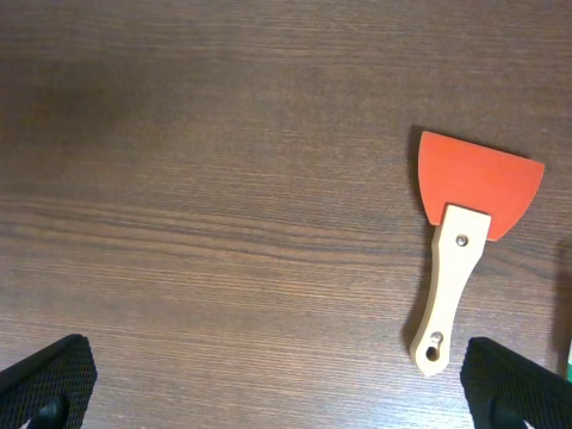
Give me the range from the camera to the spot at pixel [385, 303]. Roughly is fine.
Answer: Approx. 31 cm.
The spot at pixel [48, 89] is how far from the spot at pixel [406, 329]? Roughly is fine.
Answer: Approx. 37 cm.
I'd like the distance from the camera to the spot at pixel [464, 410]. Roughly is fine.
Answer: Approx. 30 cm.
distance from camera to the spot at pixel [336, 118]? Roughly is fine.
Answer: Approx. 33 cm.
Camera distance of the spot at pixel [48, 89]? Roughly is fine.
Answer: Approx. 34 cm.
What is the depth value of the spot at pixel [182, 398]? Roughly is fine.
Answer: Approx. 30 cm.
